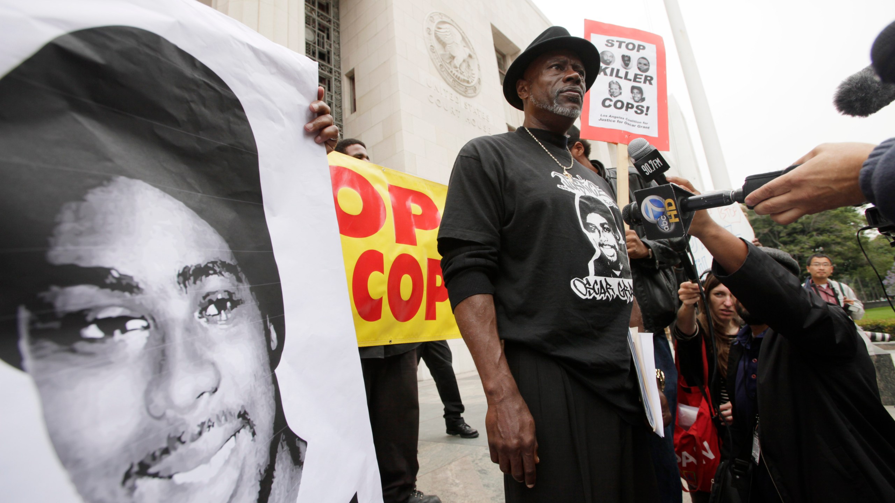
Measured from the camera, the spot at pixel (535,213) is 1020 millimeters away.
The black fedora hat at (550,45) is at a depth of 1244 millimeters.
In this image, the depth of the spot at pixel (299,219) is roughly 913 millimeters.
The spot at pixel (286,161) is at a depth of 934 millimeters.
